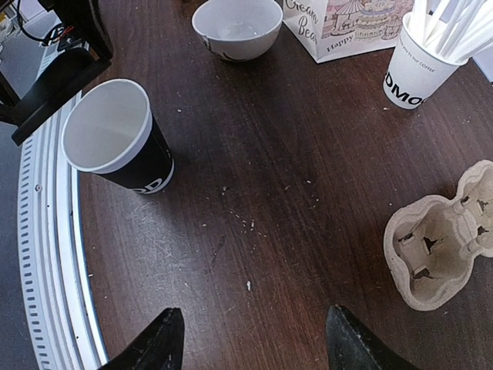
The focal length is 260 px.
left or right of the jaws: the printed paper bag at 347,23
right
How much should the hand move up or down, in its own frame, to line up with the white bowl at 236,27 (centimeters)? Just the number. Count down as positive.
-16.1
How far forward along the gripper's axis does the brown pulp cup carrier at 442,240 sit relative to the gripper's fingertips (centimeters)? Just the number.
11.9
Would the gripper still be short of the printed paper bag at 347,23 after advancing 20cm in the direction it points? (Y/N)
Y
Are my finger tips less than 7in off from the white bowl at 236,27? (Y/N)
N
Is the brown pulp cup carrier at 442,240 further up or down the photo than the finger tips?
up
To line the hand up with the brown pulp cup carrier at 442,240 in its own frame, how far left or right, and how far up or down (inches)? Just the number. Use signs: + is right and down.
8.0, 2.3
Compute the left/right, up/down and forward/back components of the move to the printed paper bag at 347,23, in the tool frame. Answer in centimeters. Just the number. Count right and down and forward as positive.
12.1, -16.3, 27.2
